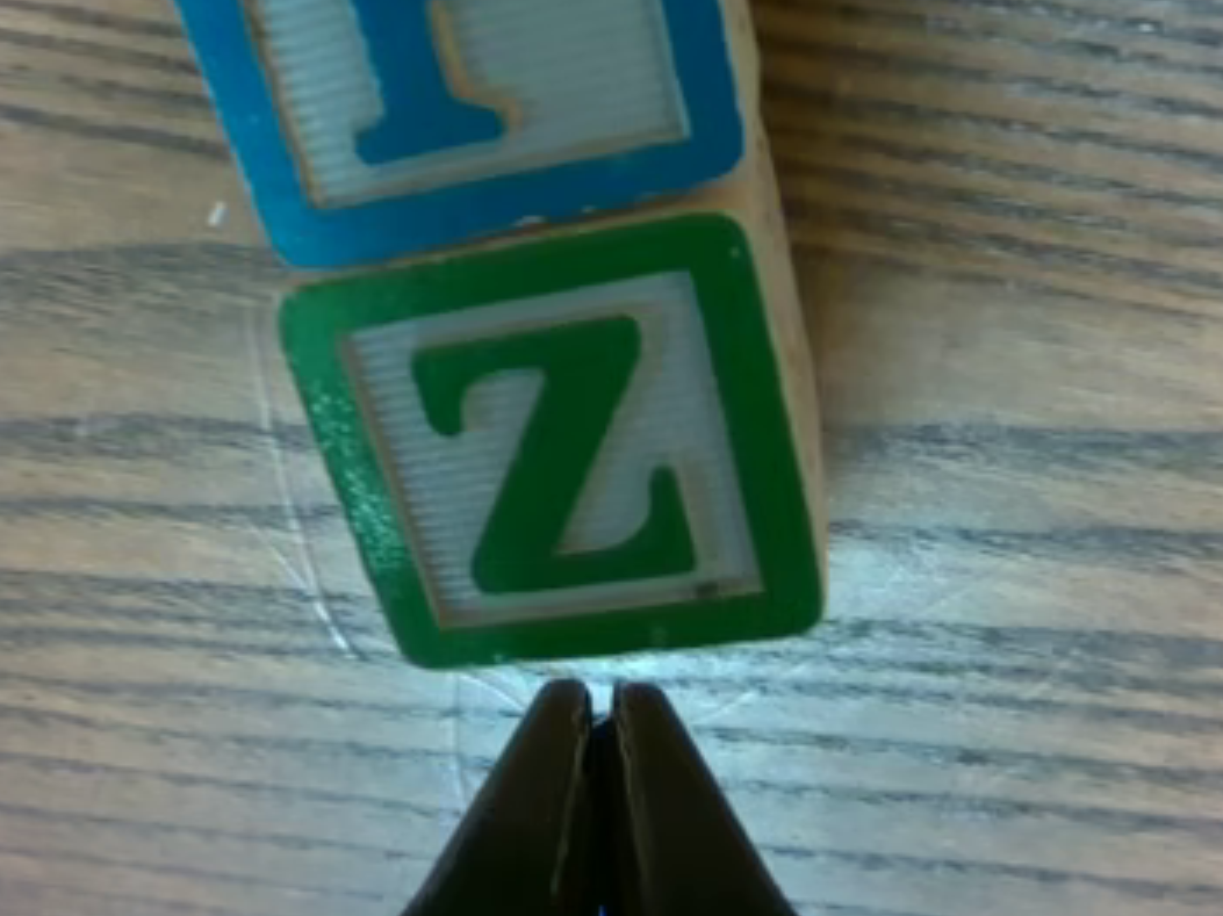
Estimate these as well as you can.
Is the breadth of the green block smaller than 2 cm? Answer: nope
